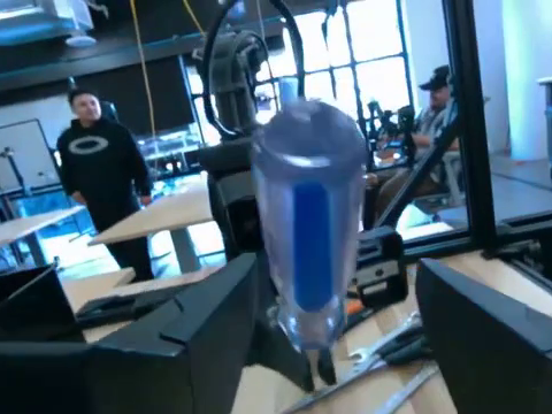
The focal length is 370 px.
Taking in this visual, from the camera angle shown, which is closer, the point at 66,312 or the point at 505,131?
the point at 66,312

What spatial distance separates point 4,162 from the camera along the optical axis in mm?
4063

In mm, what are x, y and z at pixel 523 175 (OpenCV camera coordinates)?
(2339, -299, 3320)

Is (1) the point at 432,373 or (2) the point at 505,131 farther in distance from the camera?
(2) the point at 505,131

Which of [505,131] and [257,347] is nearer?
[257,347]

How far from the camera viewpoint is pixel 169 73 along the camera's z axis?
423.2 centimetres

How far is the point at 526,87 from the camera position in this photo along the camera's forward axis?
11.211 feet

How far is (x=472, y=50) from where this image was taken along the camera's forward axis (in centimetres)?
55.7

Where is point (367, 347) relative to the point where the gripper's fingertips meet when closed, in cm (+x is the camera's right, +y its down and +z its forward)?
(9.3, 15.1, 33.4)

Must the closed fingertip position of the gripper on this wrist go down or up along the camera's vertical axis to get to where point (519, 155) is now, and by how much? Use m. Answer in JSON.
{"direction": "up", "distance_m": 0.548}

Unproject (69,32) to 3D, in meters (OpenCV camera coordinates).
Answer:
(-2.205, -1.871, 4.167)

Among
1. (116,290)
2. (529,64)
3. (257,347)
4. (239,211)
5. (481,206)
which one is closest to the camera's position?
(257,347)

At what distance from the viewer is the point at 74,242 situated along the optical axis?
13.952 feet

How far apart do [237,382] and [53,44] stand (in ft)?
17.133

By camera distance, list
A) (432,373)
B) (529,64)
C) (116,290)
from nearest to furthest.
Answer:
1. (432,373)
2. (116,290)
3. (529,64)

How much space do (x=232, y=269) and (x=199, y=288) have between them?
0.014 meters

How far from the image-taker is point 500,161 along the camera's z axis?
3925 mm

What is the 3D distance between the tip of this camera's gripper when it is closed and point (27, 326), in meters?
0.341

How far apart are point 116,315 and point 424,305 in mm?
688

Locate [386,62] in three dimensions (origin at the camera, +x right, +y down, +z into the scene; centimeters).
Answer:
(109.0, -141.0, 356.8)

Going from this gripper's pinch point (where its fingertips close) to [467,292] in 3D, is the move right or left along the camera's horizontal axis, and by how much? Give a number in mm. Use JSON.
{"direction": "right", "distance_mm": 22}

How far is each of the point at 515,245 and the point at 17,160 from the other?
4.758m

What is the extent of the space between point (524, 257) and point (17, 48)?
5301mm

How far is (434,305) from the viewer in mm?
88

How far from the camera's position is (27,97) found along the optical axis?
14.582 ft

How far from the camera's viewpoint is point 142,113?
436.5 centimetres

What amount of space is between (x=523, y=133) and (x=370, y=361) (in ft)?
13.106
